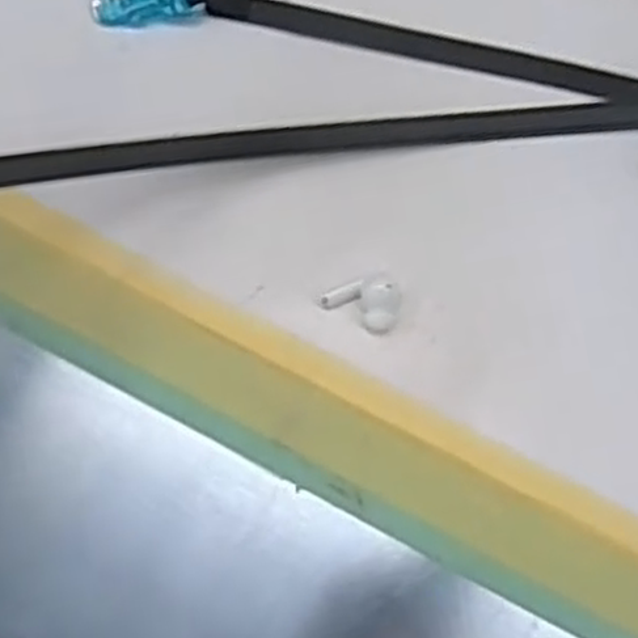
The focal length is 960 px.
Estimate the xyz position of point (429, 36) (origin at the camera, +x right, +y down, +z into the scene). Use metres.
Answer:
(0.048, -0.121, 0.408)

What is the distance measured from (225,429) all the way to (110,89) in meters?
0.153

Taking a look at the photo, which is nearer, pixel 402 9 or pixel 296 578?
pixel 296 578

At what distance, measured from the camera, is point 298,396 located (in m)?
0.376

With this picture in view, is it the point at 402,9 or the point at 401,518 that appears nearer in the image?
the point at 401,518

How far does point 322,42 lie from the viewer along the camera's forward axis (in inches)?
16.15

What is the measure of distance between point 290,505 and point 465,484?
68 mm

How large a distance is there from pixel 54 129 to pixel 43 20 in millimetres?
58

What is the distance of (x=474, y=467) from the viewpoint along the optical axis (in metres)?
0.363

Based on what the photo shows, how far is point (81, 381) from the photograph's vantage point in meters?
0.388

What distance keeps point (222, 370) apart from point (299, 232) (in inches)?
2.59

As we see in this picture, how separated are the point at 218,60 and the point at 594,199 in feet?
0.555

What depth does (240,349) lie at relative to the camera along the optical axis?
38.3 cm

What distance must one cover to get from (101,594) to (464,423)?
6.01 inches

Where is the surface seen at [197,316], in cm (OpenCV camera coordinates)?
(-4.8, -0.1, 38.8)

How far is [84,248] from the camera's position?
0.396m

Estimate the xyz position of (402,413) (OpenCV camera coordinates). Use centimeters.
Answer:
(3.3, 3.6, 36.9)

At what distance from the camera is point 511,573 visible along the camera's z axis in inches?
14.13

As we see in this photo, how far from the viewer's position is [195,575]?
37.0 cm

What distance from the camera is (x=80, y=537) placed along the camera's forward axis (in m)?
0.377
